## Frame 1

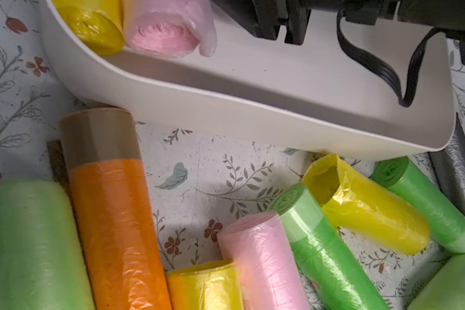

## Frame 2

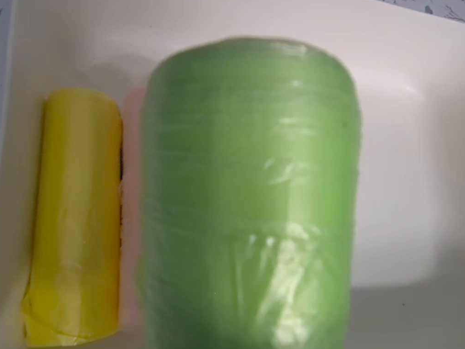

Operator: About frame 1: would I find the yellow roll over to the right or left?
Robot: right
